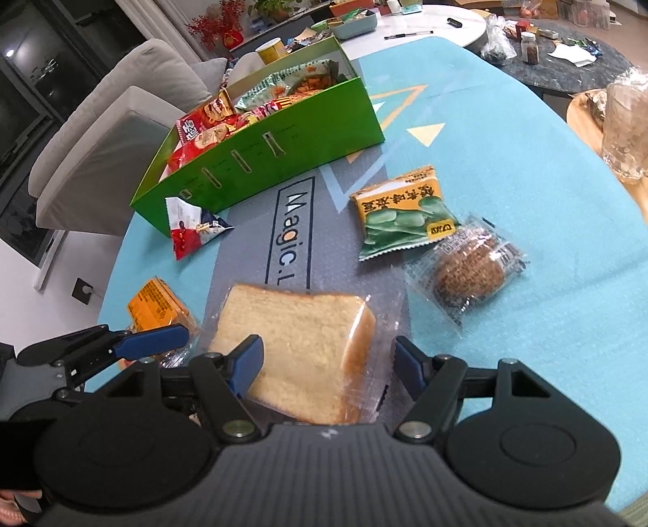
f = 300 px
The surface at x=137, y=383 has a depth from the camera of 72 millimeters.
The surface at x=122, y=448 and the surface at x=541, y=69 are 898 millimeters apart.
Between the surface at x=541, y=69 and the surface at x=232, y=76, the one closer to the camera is the surface at x=541, y=69.
